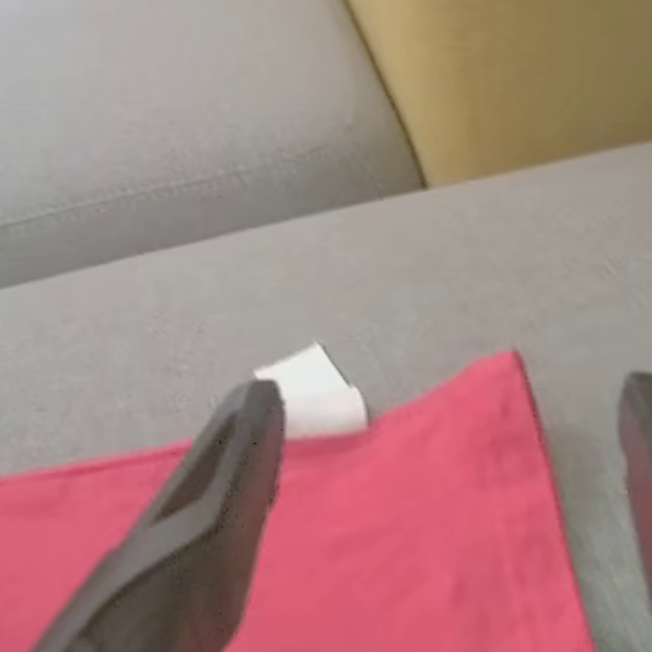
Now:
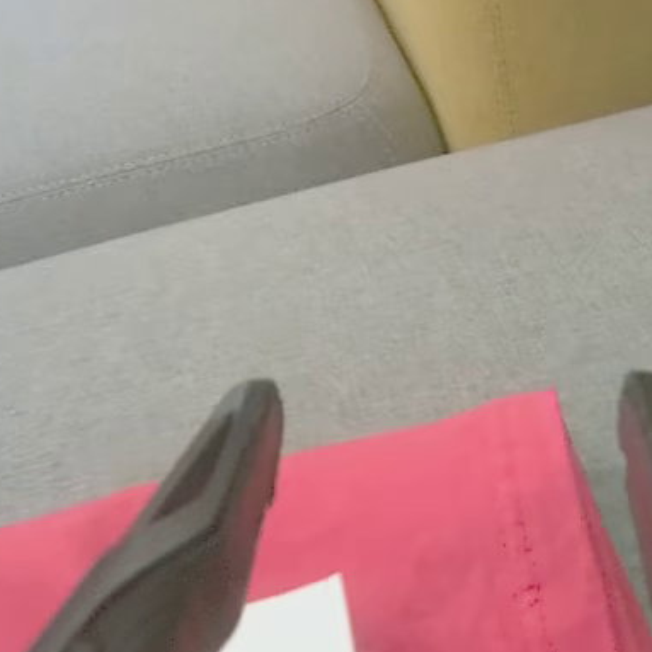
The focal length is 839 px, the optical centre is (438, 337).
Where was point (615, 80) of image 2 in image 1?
[574, 127]
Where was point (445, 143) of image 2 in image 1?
[422, 179]
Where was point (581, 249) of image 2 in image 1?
[525, 278]
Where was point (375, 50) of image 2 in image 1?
[361, 91]
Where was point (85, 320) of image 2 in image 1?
[97, 331]
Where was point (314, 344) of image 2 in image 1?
[294, 354]
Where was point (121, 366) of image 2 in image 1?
[129, 370]
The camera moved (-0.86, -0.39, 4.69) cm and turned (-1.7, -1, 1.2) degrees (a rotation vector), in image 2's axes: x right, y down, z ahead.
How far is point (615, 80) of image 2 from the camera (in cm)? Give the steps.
Match in image 1: (574, 127)
Lens distortion: small
With the camera's turn undone = (574, 127) rotated by (1.7, 1, -1.2) degrees = (585, 97)
Shift in x = 585 − 615 = -30 px
Pixels from centre = 585 − 438 = 147 px
Depth = (focal length × move right − pixels from centre × move ahead) / shift = (839 × (-0.86) − 147 × 4.69) / (-30) = (-721.54 − 689.43) / (-30) = -1410.97 / (-30) = 47.0 cm
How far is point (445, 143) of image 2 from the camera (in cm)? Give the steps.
Match in image 1: (422, 179)
Lens distortion: small
With the camera's turn undone = (422, 179) rotated by (1.7, 1, -1.2) degrees = (433, 153)
Shift in x = 433 − 445 = -12 px
Pixels from centre = 433 − 438 = -5 px
Depth = (focal length × move right − pixels from centre × move ahead) / shift = (839 × (-0.86) − (-5) × 4.69) / (-12) = (-721.54 − (-23.45)) / (-12) = -698.09 / (-12) = 58.2 cm
